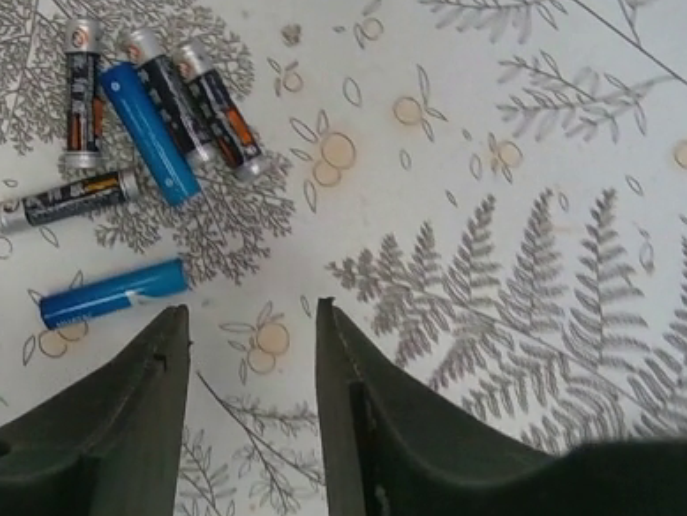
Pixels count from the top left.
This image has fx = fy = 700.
> Quick one: depth of the spot at pixel x=258, y=364?
8.3in or so.
> Quick one: depth of the spot at pixel x=610, y=55?
8.6in or so.
> Quick one: depth of the spot at pixel x=112, y=373?
3.9in or so.
> Quick one: depth of the spot at pixel x=108, y=159?
7.8in or so.
> Quick one: depth of the spot at pixel x=29, y=396?
7.9in or so.
